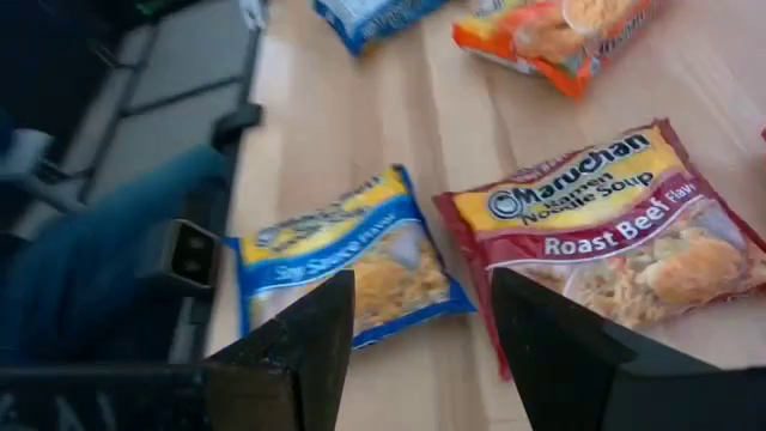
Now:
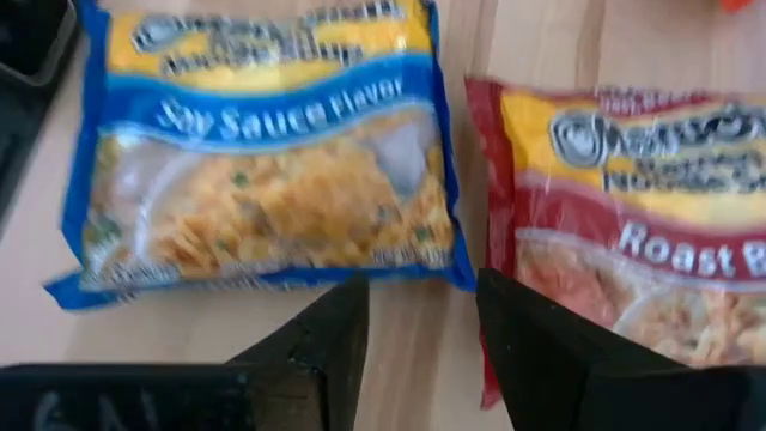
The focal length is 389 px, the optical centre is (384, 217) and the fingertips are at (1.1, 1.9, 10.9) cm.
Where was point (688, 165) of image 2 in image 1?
[572, 194]
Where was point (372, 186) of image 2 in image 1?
[393, 271]
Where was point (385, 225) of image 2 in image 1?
[406, 289]
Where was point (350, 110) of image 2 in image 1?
[372, 237]
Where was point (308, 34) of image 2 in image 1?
[339, 208]
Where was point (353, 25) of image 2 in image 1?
[361, 195]
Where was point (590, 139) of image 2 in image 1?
[512, 201]
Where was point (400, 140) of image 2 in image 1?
[402, 243]
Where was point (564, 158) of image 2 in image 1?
[498, 217]
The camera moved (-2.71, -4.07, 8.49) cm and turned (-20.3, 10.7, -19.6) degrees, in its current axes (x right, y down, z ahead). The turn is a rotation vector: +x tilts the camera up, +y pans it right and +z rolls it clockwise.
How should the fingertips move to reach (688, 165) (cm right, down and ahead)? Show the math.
Match in image 1: (572, 194)
Lens distortion: small
Corrected for the turn = (572, 194) rotated by (20.3, -10.7, 19.6) degrees = (518, 110)
Parallax in x = 518 − 688 = -170 px
Pixels from centre = 518 − 384 = 134 px
Depth = (focal length × move right − pixels from centre × move ahead) / parallax = (389 × (-2.71) − 134 × 8.49) / (-170) = (-1054.19 − 1137.66) / (-170) = -2191.85 / (-170) = 12.9 cm
Right of the camera = (x − centre x) × depth / focal length = (688 − 384) × 12.9 / 389 = 10.1 cm
Down from the camera = (y − centre y) × depth / focal length = (165 − 217) × 12.9 / 389 = -1.7 cm
From the fingertips = (right, down, depth) − fingertips = (10.1, -1.7, 12.9) − (1.1, 1.9, 10.9) = (9.0, -3.6, 2.0) cm
Between the fingers? no
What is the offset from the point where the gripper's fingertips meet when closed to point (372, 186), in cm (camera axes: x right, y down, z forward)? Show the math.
Match in image 1: (393, 271)
Lens distortion: small
Corrected for the turn = (393, 271) rotated by (20.3, -10.7, 19.6) degrees = (325, 121)
Parallax in y = 121 − 186 = -65 px
Pixels from centre = 121 − 217 = -96 px
Depth = (focal length × move down − pixels from centre × move ahead) / parallax = (389 × (-4.07) − (-96) × 8.49) / (-65) = (-1583.23 − (-815.04)) / (-65) = -768.19 / (-65) = 11.8 cm
Right of the camera = (x − centre x) × depth / focal length = (372 − 384) × 11.8 / 389 = -0.4 cm
Down from the camera = (y − centre y) × depth / focal length = (186 − 217) × 11.8 / 389 = -0.9 cm
From the fingertips = (right, down, depth) − fingertips = (-0.4, -0.9, 11.8) − (1.1, 1.9, 10.9) = (-1.5, -2.8, 0.9) cm
Between the fingers? no
